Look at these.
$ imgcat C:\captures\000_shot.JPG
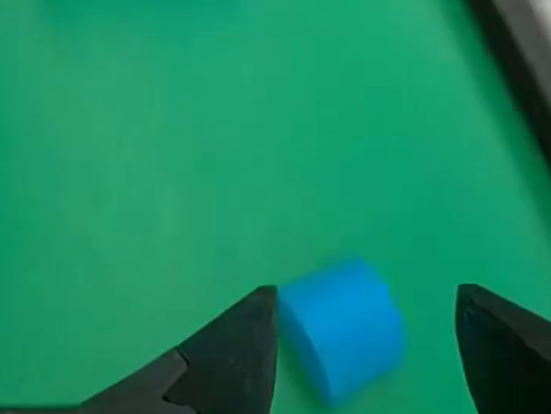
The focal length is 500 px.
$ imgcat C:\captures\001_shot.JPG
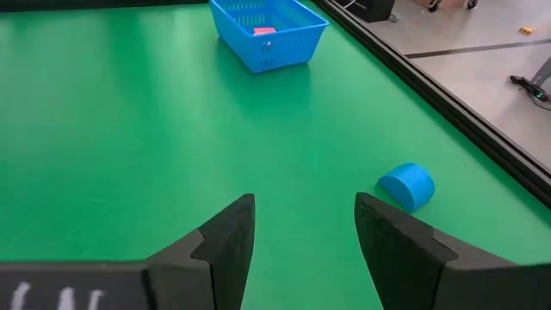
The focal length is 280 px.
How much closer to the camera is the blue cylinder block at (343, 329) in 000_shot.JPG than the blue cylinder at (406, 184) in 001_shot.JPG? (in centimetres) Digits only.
7.8
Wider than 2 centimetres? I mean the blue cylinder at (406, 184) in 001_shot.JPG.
yep
